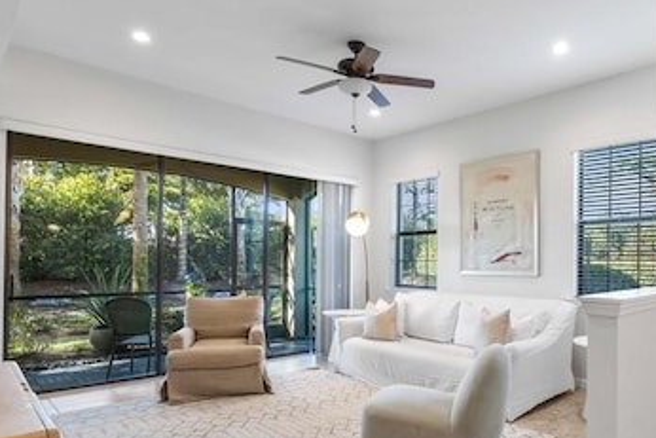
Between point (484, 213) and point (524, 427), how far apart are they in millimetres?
2521

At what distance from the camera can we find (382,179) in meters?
6.51

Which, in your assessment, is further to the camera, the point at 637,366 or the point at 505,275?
the point at 505,275

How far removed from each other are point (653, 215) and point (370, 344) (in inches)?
111

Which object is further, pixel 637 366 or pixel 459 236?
pixel 459 236

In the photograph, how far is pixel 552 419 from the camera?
10.3 feet

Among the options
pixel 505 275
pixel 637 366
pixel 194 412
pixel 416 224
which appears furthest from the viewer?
pixel 416 224

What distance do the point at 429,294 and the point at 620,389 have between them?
362 centimetres

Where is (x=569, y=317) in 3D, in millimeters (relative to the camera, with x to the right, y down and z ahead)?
(2106, 853, 3731)

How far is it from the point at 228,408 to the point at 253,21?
9.48ft

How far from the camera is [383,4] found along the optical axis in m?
3.30

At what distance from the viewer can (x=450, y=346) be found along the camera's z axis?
435cm

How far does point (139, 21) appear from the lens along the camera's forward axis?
3.94 metres

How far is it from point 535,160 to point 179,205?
3.68 m

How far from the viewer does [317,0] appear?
3340mm

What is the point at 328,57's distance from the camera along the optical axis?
4183 millimetres

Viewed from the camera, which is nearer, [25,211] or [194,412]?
[194,412]

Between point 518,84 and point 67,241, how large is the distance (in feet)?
14.4

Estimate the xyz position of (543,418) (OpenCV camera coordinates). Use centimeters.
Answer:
(161, 150, 320)

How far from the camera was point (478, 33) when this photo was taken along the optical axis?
3.53 meters

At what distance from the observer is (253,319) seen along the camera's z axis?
190 inches

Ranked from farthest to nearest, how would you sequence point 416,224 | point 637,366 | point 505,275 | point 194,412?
point 416,224
point 505,275
point 194,412
point 637,366

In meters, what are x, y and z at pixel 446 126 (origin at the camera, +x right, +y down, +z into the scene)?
(1.46, -1.09, 5.64)
